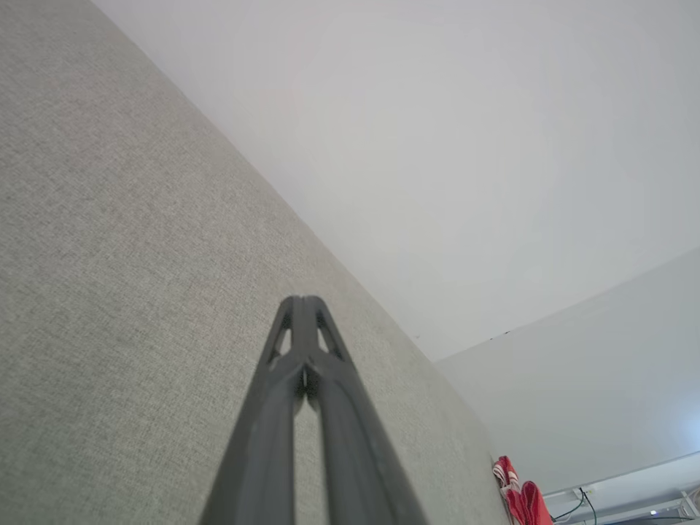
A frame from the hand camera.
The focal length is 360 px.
How far away does the surface at (224,47) sit from the point where this was shot? [cm] Roughly is fine. Reply in plain English.

Its depth is about 43 cm.

What's the camera depth reading for the surface at (235,279)? [cm] Roughly is fine. Reply in plain English.

25 cm or so.

the surface at (468,88) further than 110 cm from cam
Reply YES or NO.

NO.

